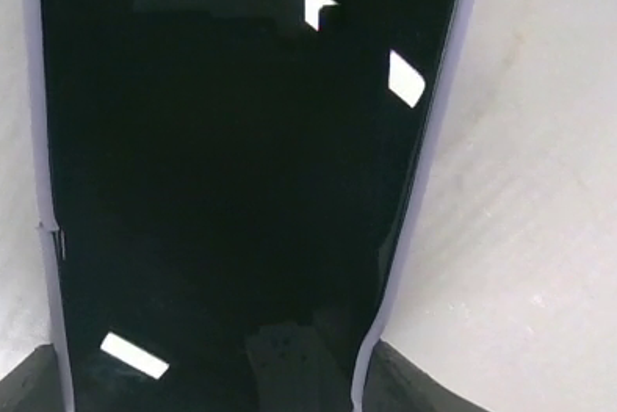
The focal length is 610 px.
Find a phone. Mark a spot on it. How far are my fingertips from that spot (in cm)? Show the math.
Where the fingertips would meet: pixel (218, 356), depth ≈ 14.9 cm
Phone: pixel (241, 57), depth ≈ 10.9 cm
Ahead = object depth − fingertip depth = 10.9 − 14.9 = -4.0 cm
Right of the fingertips ≈ 0.5 cm
Down from the fingertips ≈ -5.8 cm
Distance = √(ahead² + right² + down²) = √((-4.0)² + 0.5² + (-5.8)²) = 7.1 cm
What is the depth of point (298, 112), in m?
0.115
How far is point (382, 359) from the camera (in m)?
0.128
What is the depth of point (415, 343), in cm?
15.7
